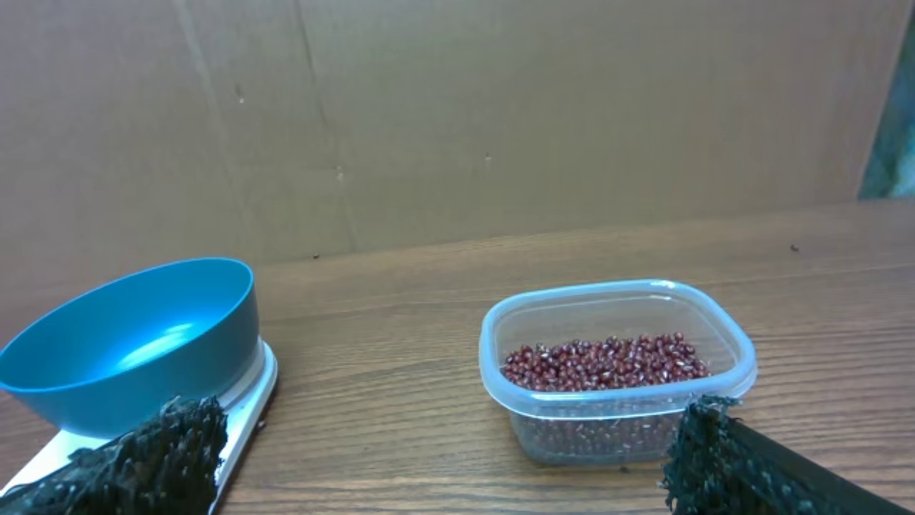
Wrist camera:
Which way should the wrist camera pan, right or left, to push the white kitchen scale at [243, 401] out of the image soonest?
right
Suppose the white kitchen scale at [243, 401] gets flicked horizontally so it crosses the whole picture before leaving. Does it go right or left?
right
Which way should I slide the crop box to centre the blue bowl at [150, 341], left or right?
left
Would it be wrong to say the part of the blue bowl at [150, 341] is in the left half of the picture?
no
